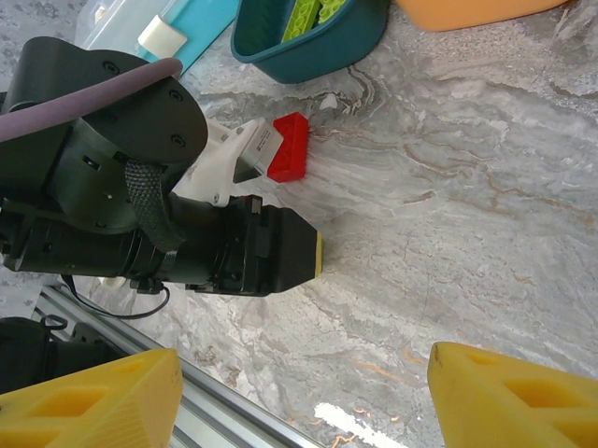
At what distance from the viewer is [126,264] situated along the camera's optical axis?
19.9 centimetres

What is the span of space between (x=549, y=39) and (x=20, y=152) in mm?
317

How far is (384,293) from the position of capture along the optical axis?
0.273 m

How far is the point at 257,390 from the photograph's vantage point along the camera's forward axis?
12.50 inches

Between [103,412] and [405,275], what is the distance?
233 mm

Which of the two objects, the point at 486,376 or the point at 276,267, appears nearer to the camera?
the point at 486,376

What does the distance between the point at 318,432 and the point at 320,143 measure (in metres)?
0.250

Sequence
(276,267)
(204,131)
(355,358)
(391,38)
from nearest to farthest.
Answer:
1. (204,131)
2. (276,267)
3. (355,358)
4. (391,38)

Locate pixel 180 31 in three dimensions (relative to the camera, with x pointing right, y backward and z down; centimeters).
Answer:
(-17.1, -51.7, -27.6)

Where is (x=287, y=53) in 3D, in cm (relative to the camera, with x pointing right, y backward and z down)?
(-1.2, -33.8, -15.9)

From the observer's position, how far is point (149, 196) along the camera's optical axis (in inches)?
5.83

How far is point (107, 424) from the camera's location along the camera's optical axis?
0.201 feet

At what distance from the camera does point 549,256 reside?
8.49 inches

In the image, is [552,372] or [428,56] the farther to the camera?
[428,56]

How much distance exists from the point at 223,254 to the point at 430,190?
15.8cm

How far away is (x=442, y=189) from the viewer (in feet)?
0.879

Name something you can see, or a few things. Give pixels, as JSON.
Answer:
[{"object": "loose red lego", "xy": [288, 146]}]

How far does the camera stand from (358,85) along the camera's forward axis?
13.71 inches
